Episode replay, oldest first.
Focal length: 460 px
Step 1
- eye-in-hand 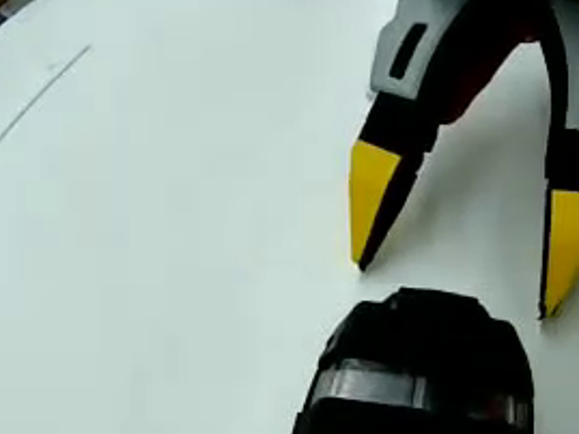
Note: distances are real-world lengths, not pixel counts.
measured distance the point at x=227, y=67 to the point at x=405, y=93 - 206 mm
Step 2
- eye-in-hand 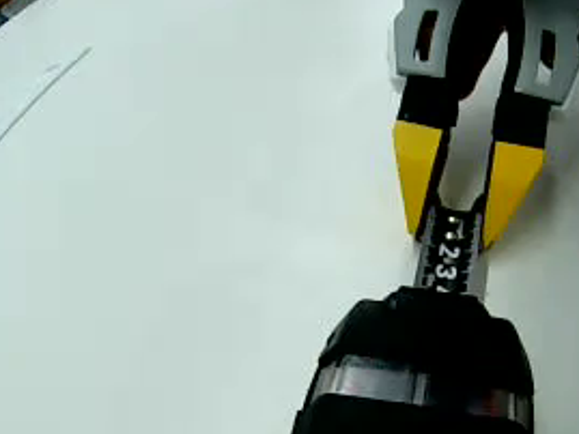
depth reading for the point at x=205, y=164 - 268 mm
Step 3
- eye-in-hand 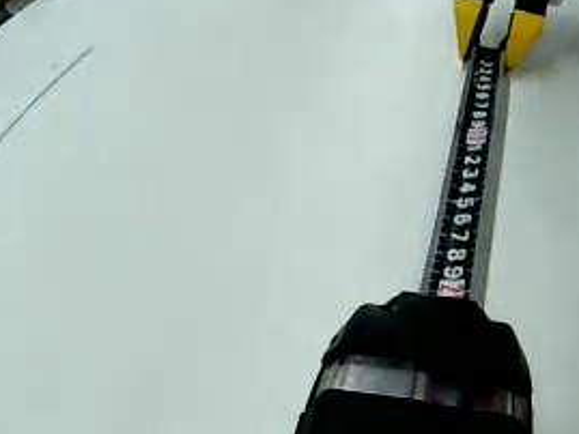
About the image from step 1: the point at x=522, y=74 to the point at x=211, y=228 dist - 218 mm
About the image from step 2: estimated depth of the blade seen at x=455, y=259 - 178 mm
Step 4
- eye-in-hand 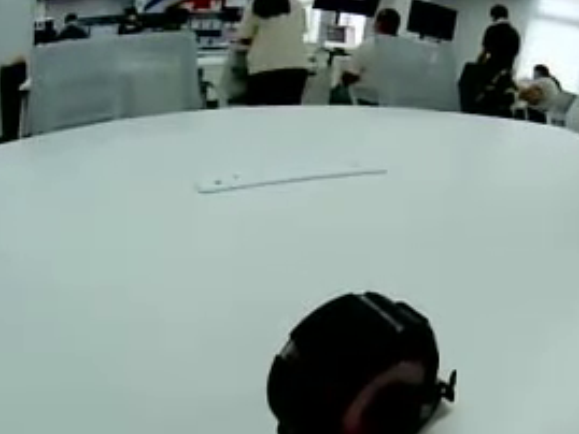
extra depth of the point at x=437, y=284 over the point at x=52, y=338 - 70 mm
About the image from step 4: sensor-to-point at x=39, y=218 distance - 520 mm
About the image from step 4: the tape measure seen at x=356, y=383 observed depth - 181 mm
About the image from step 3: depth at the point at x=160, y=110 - 331 mm
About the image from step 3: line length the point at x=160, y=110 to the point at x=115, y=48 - 213 mm
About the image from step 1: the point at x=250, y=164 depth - 256 mm
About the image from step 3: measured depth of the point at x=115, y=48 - 475 mm
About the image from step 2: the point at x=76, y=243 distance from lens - 254 mm
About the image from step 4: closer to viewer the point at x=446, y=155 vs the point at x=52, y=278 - the point at x=52, y=278
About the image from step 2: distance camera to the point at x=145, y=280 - 218 mm
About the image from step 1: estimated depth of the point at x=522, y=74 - 268 mm
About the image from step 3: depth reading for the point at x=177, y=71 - 372 mm
